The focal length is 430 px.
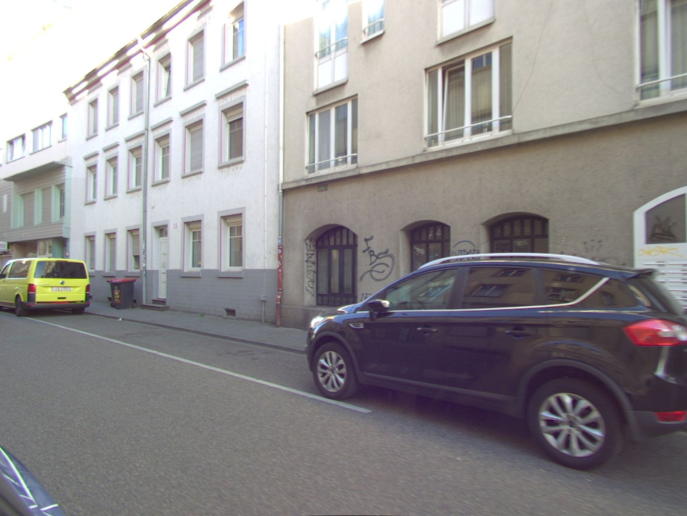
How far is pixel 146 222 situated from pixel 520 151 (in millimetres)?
13605

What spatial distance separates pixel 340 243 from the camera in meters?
10.1

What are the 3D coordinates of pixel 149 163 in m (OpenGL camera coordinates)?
(-7.13, 3.39, -15.92)

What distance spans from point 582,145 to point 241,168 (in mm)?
8740

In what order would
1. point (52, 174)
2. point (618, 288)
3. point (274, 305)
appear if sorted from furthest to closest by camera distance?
point (52, 174)
point (274, 305)
point (618, 288)

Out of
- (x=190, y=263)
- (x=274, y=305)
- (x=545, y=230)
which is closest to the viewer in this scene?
(x=545, y=230)

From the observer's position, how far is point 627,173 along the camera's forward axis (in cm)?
574

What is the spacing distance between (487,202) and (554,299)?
3.88 m

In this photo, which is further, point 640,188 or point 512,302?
point 640,188

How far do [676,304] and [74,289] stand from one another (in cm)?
1637

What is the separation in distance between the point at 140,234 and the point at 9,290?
172 inches

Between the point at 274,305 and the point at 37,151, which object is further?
the point at 37,151

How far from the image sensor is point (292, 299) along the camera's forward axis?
34.7ft

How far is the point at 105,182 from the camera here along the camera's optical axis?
18675mm

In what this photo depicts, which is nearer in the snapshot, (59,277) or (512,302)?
(512,302)

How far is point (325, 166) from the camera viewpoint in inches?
397

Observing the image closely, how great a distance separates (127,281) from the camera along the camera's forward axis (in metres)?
15.9

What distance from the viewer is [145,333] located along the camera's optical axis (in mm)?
10715

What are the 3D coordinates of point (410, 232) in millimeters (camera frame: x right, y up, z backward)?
(1371, 511, -8710)

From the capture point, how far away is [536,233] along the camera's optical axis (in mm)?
6973

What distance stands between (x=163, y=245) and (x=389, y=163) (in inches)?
407

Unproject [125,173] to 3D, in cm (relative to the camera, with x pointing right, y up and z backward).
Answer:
(-871, 328, -1732)

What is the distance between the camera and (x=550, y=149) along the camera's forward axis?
6.46 m
